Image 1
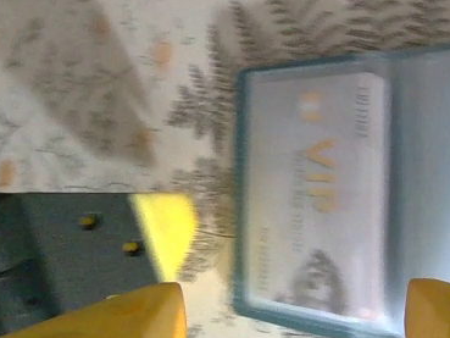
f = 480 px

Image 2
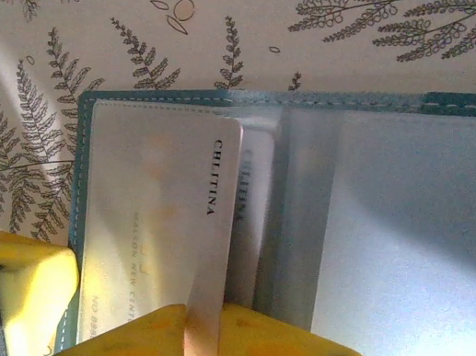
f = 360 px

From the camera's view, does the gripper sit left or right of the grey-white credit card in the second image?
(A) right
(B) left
A

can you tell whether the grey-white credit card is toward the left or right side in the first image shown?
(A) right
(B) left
A

